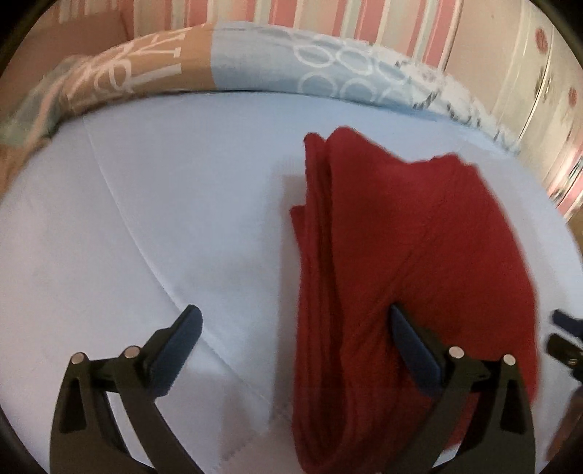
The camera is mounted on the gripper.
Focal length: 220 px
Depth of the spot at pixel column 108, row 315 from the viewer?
12.5 centimetres
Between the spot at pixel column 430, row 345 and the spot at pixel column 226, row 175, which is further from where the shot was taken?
the spot at pixel column 226, row 175
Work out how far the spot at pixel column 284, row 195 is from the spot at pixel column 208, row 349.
15.9 centimetres
